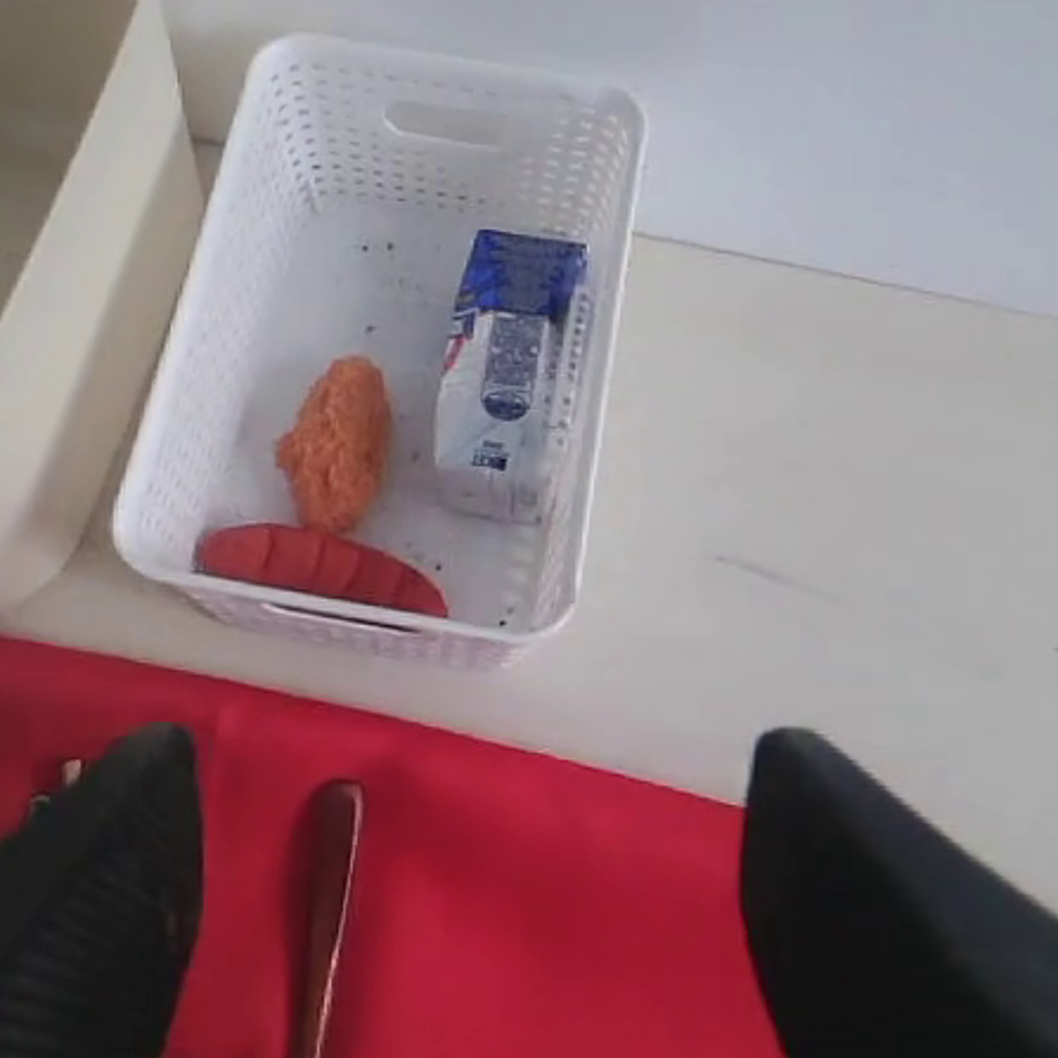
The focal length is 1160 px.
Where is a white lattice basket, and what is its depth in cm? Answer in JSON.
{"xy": [370, 159], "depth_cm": 48.1}
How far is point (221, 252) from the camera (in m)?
0.409
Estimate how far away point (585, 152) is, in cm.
44.8
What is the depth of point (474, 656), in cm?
40.8
